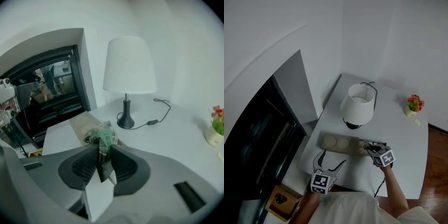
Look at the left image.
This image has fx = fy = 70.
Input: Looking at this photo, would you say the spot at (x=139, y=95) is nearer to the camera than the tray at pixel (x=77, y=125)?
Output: no
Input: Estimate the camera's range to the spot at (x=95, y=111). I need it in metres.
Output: around 0.500 m
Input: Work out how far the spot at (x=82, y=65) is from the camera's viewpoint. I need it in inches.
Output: around 19.5 in
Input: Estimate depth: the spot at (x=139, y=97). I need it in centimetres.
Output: around 67.1 cm
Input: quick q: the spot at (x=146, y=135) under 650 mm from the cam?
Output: yes
